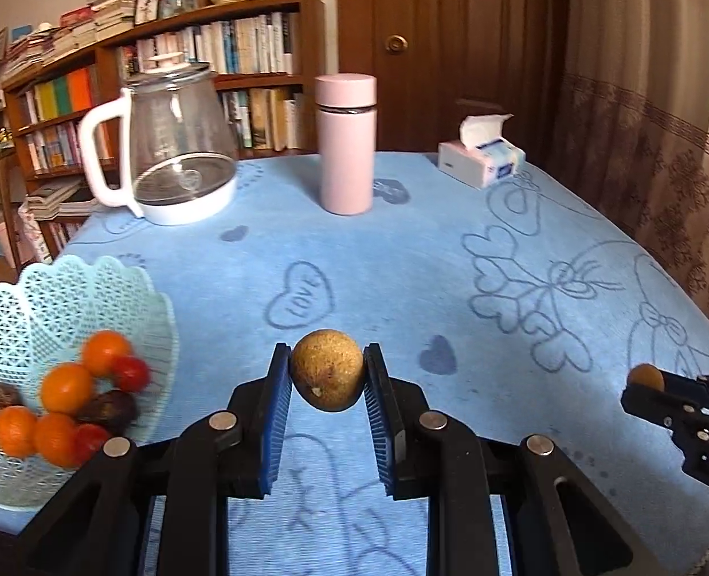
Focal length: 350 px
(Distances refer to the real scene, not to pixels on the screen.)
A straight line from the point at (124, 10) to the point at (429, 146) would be one hundred twenty-four centimetres long.
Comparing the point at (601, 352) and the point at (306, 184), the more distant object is the point at (306, 184).
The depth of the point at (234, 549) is fourteen centimetres.
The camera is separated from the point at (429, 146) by one hundred twenty centimetres.
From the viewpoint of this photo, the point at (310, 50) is eighty-eight centimetres away.
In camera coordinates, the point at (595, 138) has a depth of seventy-six centimetres.
